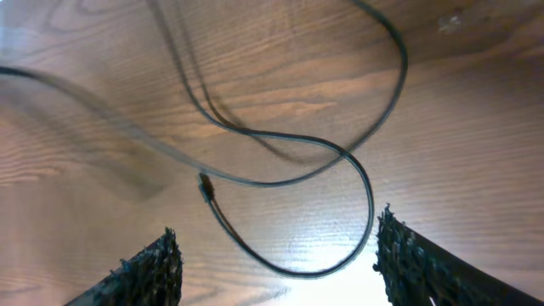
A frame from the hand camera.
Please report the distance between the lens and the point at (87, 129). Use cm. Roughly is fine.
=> 41
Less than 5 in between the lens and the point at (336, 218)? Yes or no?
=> no
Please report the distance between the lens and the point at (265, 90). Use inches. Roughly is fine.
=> 12
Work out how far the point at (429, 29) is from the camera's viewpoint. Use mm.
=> 235
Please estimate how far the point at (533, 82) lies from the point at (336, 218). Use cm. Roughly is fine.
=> 19
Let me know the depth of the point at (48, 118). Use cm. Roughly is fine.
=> 45
